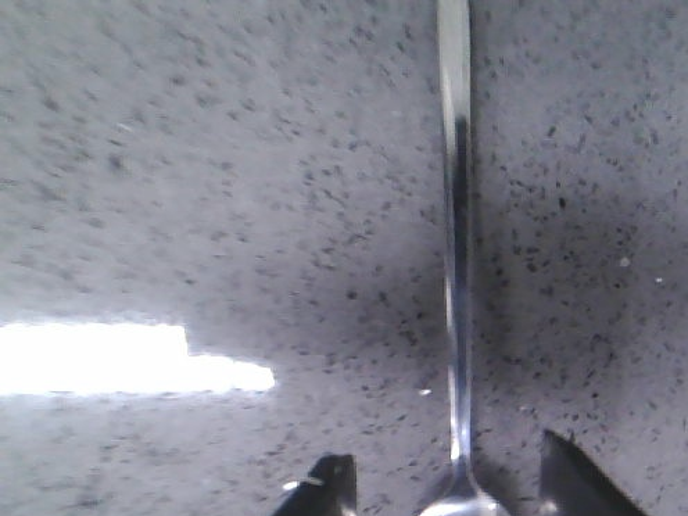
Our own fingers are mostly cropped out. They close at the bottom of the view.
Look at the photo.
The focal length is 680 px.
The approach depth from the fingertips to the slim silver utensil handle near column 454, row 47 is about 0.10 meters.
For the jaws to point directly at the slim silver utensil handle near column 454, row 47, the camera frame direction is up.
